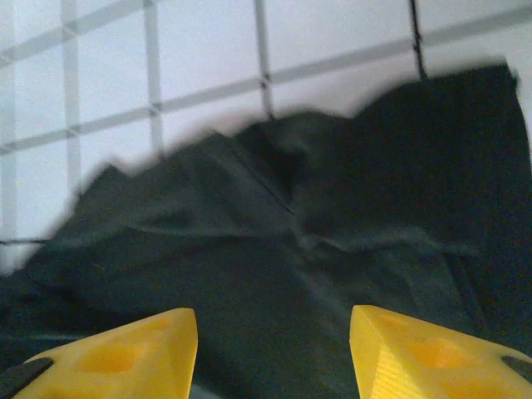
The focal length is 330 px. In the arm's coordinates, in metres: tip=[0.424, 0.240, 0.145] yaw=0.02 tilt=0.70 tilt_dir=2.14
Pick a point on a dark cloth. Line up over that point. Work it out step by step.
Dark cloth: pixel (414, 179)
Spot straight below the gripper: (351, 277)
Gap right in the image ~ 0.040 m
Gap up in the image ~ 0.056 m
Image right, in the arm's axes = (cos(yaw), sin(yaw)) = (cos(0.02), sin(0.02)) = (1.000, 0.020)
Image up, in the arm's axes = (-sin(yaw), cos(yaw)) = (-0.020, 1.000)
Move = gap right * image right + gap up * image up = 0.040 * (1.000, 0.020) + 0.056 * (-0.020, 1.000) = (0.039, 0.057) m
Target = tip + move = (0.424, 0.240) + (0.039, 0.057) = (0.463, 0.297) m
Length of the move = sqrt(0.039**2 + 0.057**2) = 0.069 m
Lined up already (within 0.02 m)? 0.069 >= 0.02, so no
